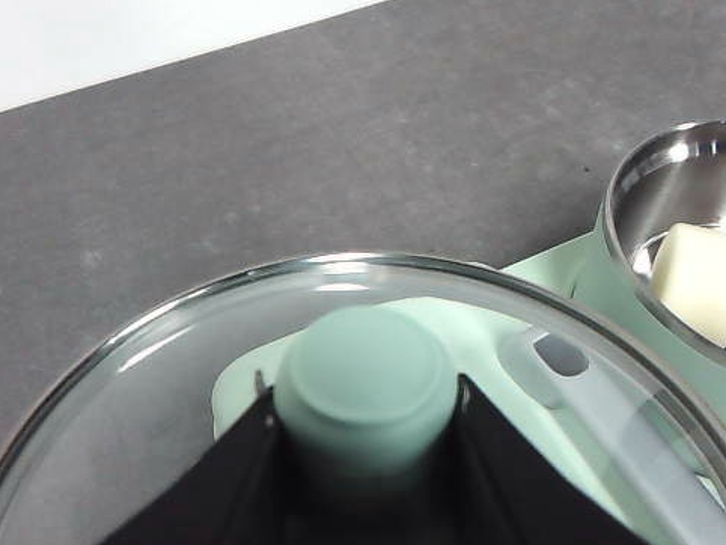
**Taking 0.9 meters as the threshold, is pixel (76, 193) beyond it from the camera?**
No

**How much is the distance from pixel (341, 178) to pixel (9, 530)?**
0.409 meters

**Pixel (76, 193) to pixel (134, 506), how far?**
0.417 meters

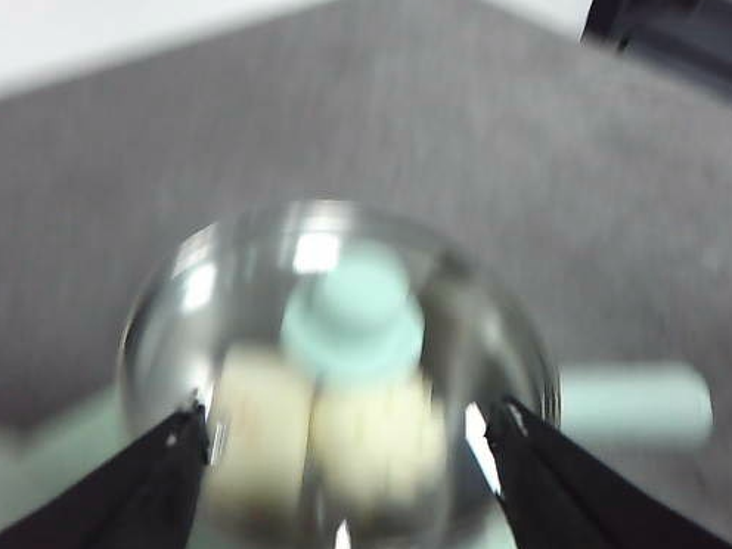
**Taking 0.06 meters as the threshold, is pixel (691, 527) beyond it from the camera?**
Yes

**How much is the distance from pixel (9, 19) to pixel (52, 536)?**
0.583 meters

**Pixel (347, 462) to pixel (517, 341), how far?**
0.079 meters

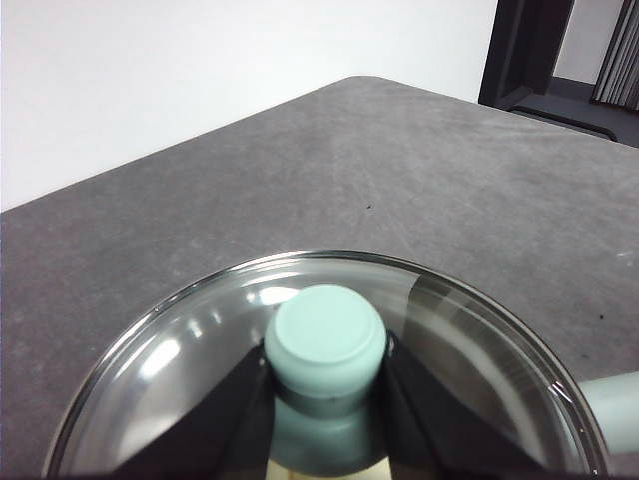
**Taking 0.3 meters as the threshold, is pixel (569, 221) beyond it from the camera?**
Yes

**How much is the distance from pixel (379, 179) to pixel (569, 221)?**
0.216 meters

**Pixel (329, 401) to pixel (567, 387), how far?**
0.089 meters

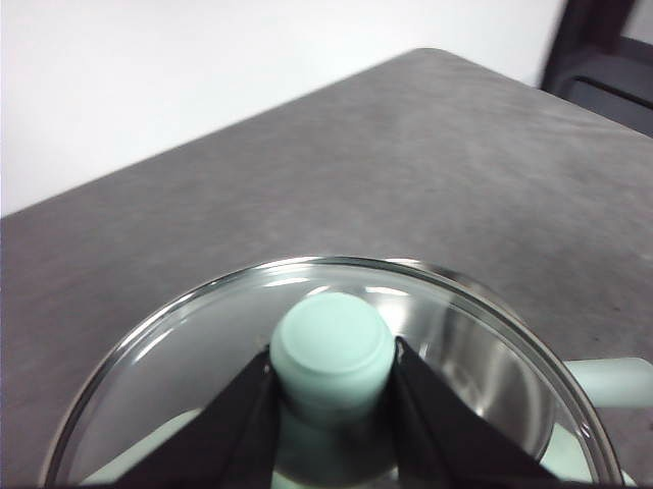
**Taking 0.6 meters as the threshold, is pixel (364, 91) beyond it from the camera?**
Yes

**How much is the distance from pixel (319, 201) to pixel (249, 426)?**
0.500 meters

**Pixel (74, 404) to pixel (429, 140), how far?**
0.620 meters

